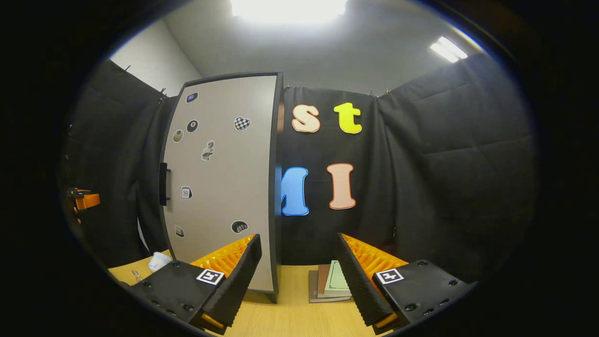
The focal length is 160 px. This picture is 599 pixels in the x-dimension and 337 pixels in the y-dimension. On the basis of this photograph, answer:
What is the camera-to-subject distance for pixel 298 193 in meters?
0.875

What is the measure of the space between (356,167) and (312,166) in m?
0.274

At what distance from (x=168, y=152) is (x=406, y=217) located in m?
1.027

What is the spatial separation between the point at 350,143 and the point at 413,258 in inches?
33.41

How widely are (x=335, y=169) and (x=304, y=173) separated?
18.9 centimetres

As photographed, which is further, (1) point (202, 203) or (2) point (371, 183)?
(2) point (371, 183)

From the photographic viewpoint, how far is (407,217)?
1.975ft

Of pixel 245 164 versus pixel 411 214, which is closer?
pixel 245 164

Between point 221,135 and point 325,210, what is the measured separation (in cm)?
71.0

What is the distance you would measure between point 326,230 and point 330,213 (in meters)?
0.115

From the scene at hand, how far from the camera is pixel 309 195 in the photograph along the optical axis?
0.888m

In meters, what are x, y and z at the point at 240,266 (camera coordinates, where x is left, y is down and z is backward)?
(0.041, 0.077, -0.083)

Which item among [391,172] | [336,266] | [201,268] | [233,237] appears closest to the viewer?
[201,268]

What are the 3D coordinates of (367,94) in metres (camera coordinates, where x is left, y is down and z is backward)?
(-0.547, -0.673, -1.045)

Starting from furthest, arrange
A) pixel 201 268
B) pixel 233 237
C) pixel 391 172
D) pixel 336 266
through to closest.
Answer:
1. pixel 391 172
2. pixel 336 266
3. pixel 233 237
4. pixel 201 268

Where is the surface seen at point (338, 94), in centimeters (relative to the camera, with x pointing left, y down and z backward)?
(-29.8, -64.3, -105.8)

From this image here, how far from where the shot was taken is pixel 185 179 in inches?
14.50

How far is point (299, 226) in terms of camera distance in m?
0.854

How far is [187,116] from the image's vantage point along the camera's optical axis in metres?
0.389

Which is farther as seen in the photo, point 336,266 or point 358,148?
point 358,148

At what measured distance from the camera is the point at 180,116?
0.385 m

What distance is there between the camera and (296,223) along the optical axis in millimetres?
856

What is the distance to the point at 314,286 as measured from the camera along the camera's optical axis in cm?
46.8
